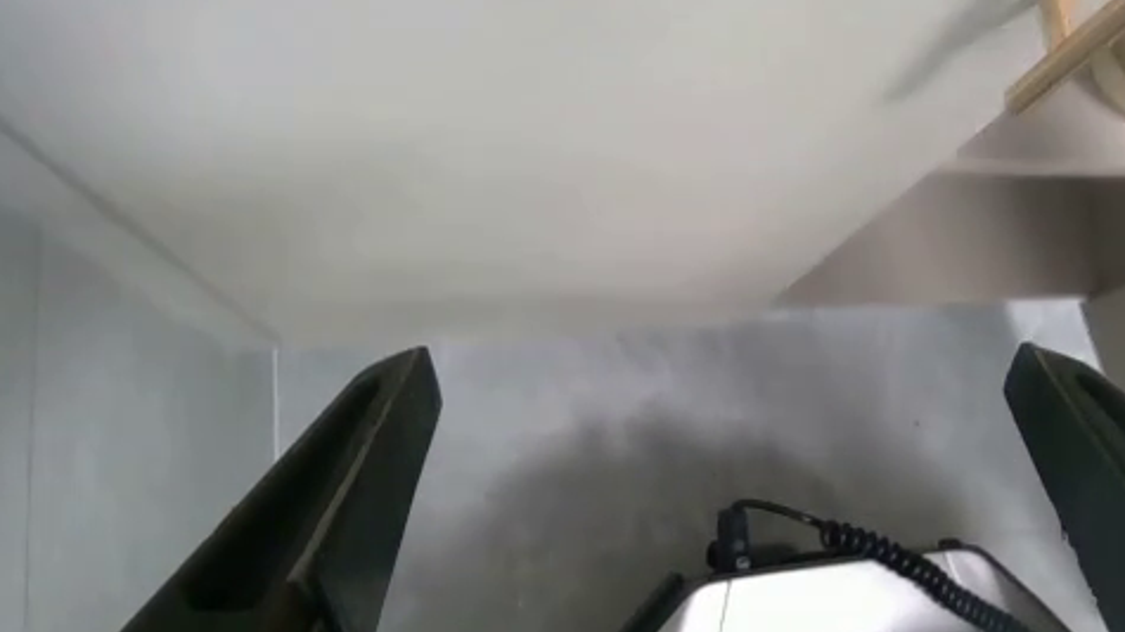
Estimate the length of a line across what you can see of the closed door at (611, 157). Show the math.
True size: about 34.4 cm
Edge pixels: (36, 157), (953, 157)
Apparent size = 953 - 36 = 917 px
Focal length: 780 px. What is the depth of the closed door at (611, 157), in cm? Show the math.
Depth = focal length * true size / apparent size = 780 * 34.4 / 917 = 29.3 cm
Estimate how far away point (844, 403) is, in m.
0.826
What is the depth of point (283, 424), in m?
0.693
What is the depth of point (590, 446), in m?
0.758
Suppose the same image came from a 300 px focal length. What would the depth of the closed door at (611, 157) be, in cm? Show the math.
Depth = focal length * true size / apparent size = 300 * 34.4 / 917 = 11.3 cm
